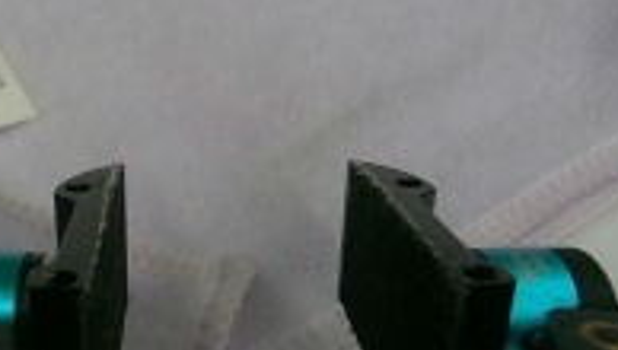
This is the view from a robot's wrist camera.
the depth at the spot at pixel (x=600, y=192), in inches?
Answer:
5.7 inches, roughly.
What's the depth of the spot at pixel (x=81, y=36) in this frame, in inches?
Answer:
Maybe 6.0 inches.
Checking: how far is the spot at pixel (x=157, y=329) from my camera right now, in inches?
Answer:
It's about 4.0 inches away.
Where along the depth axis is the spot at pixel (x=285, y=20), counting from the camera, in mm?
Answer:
Maybe 157 millimeters.
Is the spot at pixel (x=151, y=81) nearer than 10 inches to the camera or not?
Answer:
Yes.
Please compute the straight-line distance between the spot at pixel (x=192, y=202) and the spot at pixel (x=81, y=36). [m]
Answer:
0.056 meters or so.
